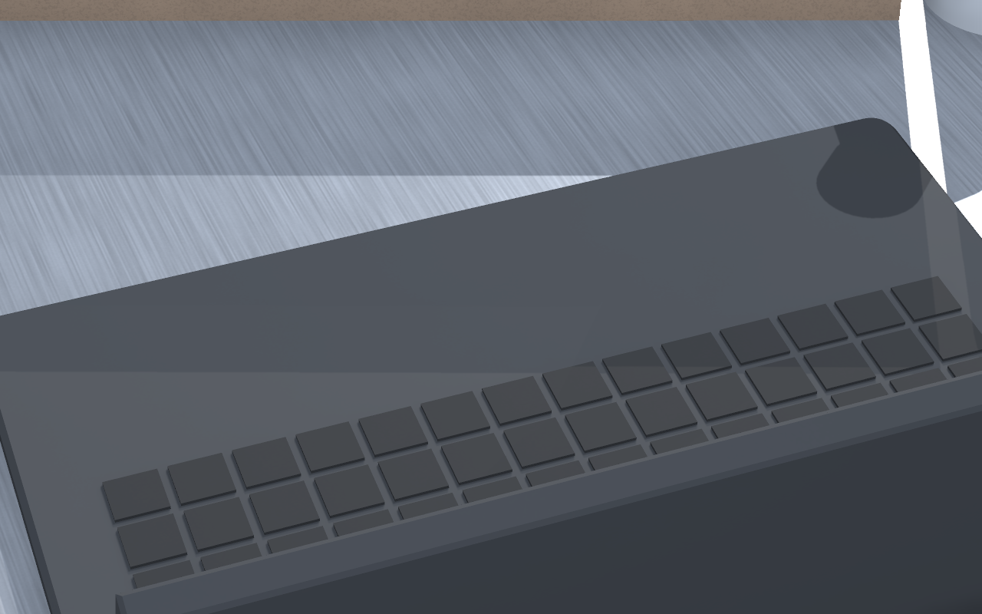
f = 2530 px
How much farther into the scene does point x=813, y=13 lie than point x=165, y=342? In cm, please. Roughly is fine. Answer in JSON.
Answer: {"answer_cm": 14}
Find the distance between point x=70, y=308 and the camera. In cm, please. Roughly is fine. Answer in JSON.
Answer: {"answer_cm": 78}
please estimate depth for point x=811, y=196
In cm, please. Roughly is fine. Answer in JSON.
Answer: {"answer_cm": 81}
